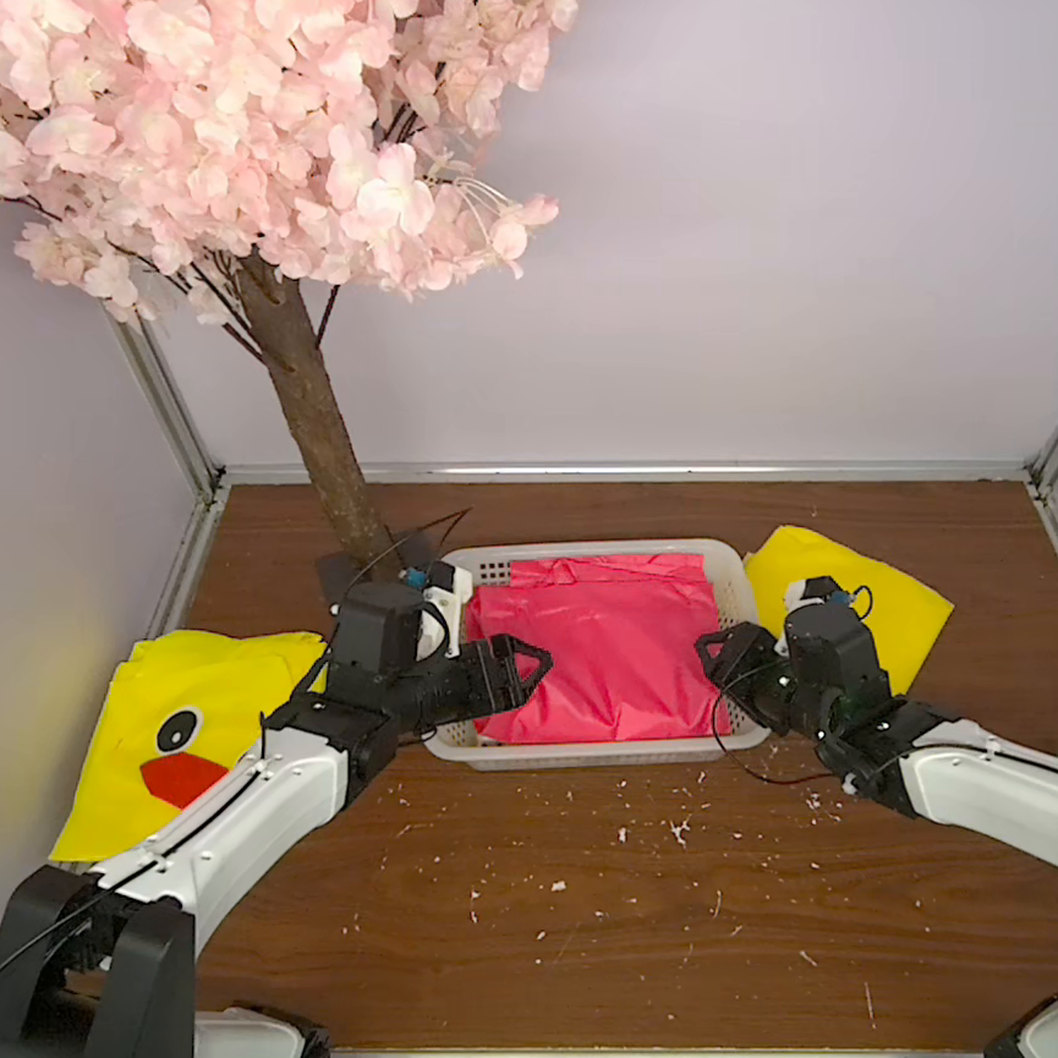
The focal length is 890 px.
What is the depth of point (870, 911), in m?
0.867
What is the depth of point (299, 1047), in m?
0.653
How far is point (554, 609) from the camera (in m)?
0.970
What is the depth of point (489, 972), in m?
0.833
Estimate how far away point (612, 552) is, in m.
1.015
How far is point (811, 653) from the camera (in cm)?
69.6
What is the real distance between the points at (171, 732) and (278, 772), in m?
0.473
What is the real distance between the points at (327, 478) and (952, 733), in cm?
64.7
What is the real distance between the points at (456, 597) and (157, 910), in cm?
40.2
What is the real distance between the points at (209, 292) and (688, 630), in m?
0.569
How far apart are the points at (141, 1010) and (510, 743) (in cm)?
48.4
